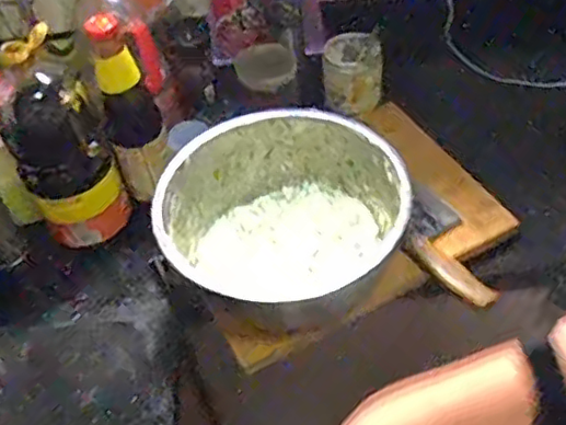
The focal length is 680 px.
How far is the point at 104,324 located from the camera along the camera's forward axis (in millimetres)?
827

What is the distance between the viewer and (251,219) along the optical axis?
0.836 meters

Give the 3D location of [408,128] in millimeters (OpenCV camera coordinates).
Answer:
(192, -128, 1039)

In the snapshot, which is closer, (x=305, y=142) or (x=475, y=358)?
(x=475, y=358)

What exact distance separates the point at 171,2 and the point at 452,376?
30.17 inches

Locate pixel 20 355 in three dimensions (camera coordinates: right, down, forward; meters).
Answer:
(-0.310, 0.168, 0.810)

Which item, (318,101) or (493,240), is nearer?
(493,240)

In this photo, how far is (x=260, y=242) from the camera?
0.809 meters

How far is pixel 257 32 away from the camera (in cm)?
104.6

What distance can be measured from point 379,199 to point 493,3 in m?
0.421

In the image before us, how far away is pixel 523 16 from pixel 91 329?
77.0cm

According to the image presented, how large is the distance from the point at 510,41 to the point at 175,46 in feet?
1.640

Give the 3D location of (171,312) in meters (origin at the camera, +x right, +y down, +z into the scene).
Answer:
(-0.133, 0.119, 0.816)

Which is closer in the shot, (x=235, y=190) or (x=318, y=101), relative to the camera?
(x=235, y=190)

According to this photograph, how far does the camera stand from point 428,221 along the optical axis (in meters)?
0.813

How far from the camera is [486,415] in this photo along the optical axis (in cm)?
37.2

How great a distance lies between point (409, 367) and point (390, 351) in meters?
0.028

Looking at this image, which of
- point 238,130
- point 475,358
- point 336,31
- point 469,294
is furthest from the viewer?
point 336,31

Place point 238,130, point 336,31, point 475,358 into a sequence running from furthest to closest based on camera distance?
1. point 336,31
2. point 238,130
3. point 475,358

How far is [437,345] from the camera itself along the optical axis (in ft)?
2.532

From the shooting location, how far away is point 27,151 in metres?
0.789

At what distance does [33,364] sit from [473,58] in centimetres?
74.3

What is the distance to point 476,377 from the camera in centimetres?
37.6
